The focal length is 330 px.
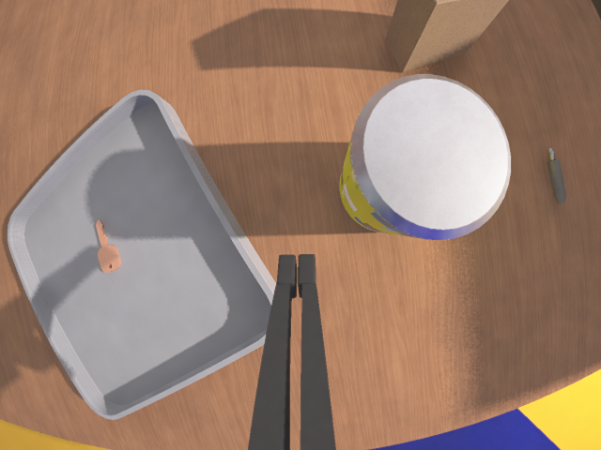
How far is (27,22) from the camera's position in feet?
0.868

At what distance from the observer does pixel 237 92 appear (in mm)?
239

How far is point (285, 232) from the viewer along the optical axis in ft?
0.775

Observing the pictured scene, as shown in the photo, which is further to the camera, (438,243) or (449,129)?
(438,243)

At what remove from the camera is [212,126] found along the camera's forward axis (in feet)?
0.790

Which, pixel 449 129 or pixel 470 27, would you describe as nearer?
pixel 449 129

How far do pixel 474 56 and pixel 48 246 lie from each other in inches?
16.73

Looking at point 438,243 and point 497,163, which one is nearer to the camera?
point 497,163

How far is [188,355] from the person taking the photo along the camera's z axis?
240 millimetres

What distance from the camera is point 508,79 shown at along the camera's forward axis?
221 mm

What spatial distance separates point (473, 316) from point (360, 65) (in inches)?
8.58

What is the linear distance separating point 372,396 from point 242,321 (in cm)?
11.9

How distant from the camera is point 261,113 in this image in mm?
238

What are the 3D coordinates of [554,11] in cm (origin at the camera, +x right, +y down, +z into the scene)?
(26.0, -22.7, 21.4)

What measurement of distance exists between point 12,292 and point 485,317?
1.548 ft

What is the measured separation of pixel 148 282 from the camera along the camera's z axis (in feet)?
0.795

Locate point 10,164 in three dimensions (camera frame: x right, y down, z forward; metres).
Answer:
(-0.327, -0.066, 0.262)
